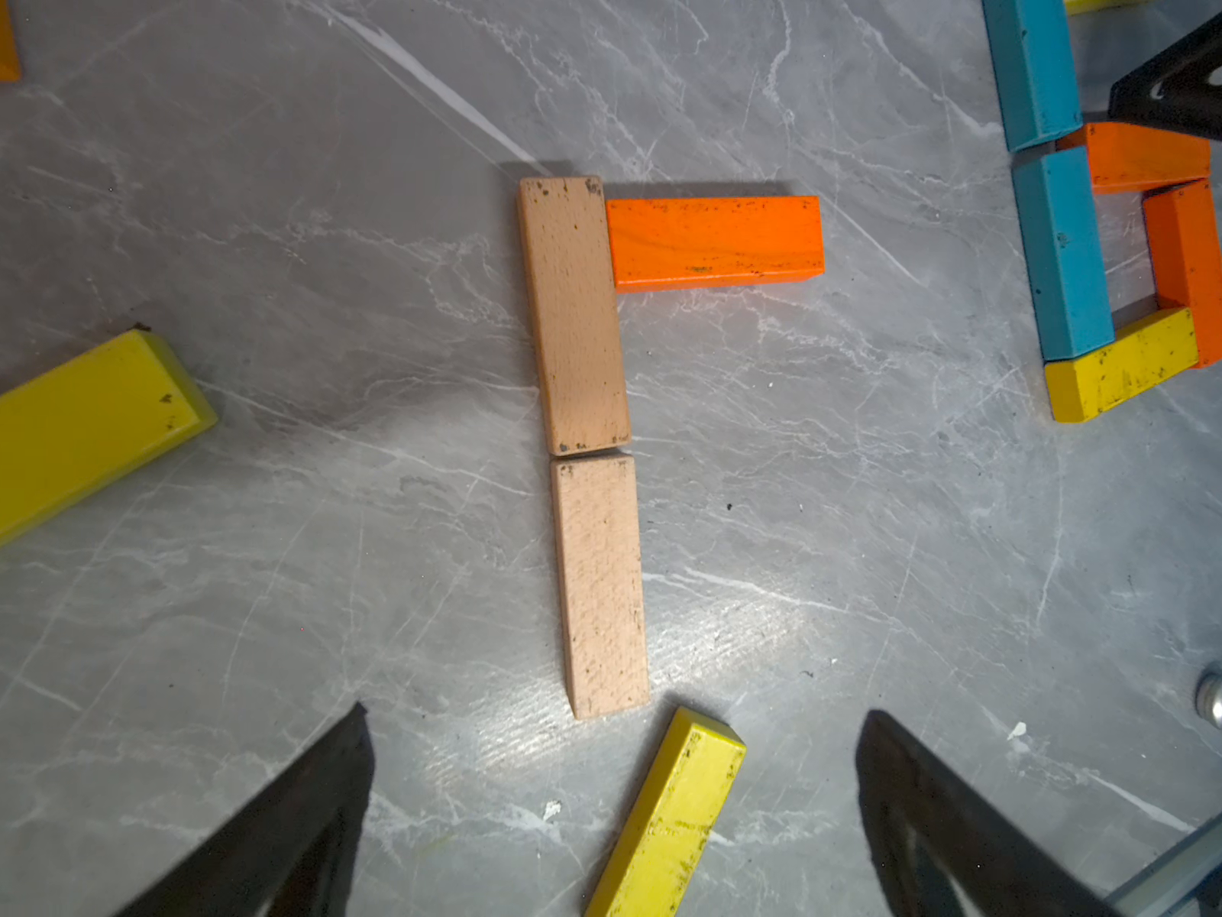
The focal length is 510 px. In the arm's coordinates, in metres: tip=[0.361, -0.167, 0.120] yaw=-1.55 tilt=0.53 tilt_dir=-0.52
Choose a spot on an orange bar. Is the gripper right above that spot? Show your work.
Orange bar: pixel (716, 241)
Where the gripper would land: (542, 586)
Offset right in the picture ≈ 0.065 m
Offset up in the picture ≈ 0.121 m
Picture right, in the arm's axes = (cos(yaw), sin(yaw)) = (cos(-1.55), sin(-1.55)) = (0.021, -1.000)
Picture up, in the arm's axes = (-sin(yaw), cos(yaw)) = (1.000, 0.021)
Move = offset right × picture right + offset up × picture up = 0.065 × (0.021, -1.000) + 0.121 × (1.000, 0.021) = (0.122, -0.062) m
Goal = tip + move = (0.361, -0.167) + (0.122, -0.062) = (0.483, -0.229) m
Length of the move = √(0.122² + (-0.062)²) = 0.137 m
Lined up (within 0.02 m)? 0.137 ≥ 0.02, so no
